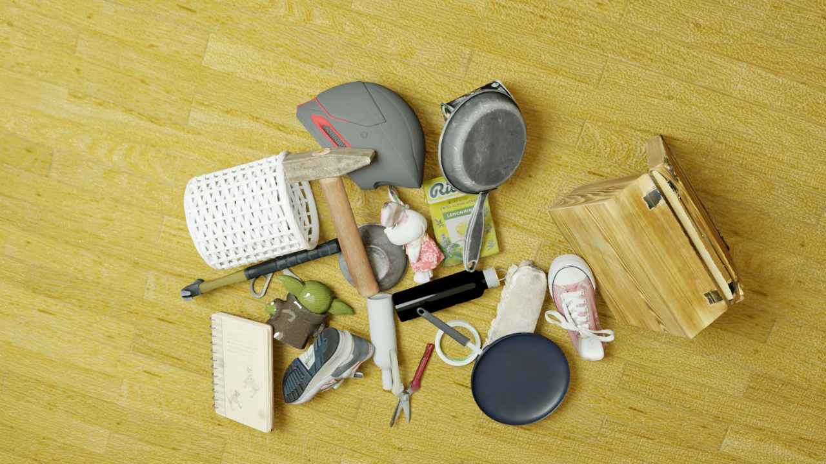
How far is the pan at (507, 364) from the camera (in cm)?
115.5
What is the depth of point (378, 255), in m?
1.14
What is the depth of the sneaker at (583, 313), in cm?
114.0
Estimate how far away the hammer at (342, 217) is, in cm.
107.0
